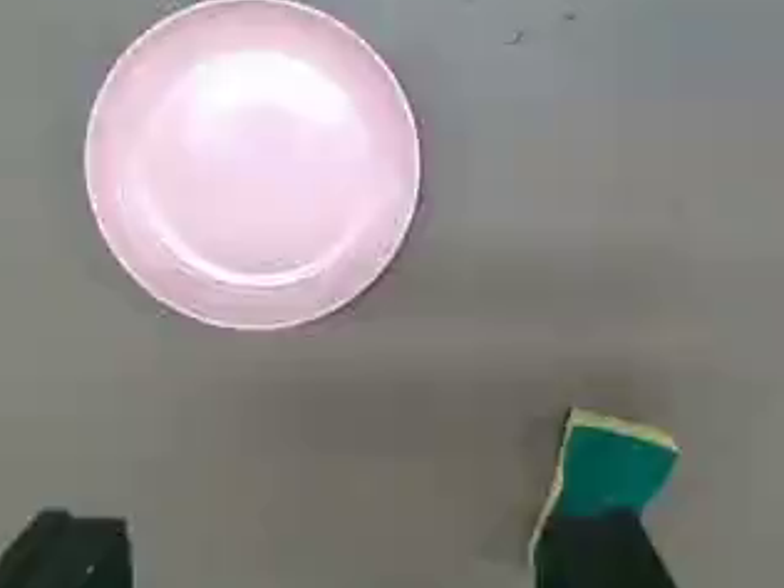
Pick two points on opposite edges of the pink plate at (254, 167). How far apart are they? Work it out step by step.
True span ~ 19.8 cm
Edges: (85, 163), (418, 163)
Span in the image = 418 - 85 = 333 px
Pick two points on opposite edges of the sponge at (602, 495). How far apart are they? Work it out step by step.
True span ~ 5.7 cm
Edges: (553, 481), (641, 507)
Span in the image = sqrt((641 - 553)**2 + (507 - 481)**2) = 92 px
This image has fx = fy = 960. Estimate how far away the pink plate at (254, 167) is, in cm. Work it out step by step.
Distance from the camera = focal length * true span / span in the image = 960 * 19.8 / 333 = 57.1 cm
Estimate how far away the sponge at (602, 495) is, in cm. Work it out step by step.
Distance from the camera = focal length * true span / span in the image = 960 * 5.7 / 92 = 59.5 cm
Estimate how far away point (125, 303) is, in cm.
60.6
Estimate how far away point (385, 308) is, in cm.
60.6
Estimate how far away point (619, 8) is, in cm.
57.9
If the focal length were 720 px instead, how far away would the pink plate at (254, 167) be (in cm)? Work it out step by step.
Distance from the camera = focal length * true span / span in the image = 720 * 19.8 / 333 = 42.8 cm
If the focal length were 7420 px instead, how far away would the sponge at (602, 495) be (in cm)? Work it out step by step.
Distance from the camera = focal length * true span / span in the image = 7420 * 5.7 / 92 = 459.7 cm
